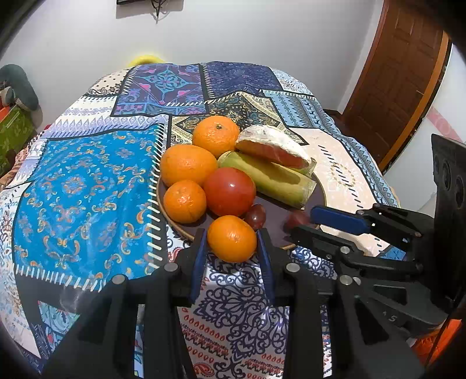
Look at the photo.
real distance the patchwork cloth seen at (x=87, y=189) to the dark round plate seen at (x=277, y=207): 22.9cm
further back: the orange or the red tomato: the red tomato
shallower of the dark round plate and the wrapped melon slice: the wrapped melon slice
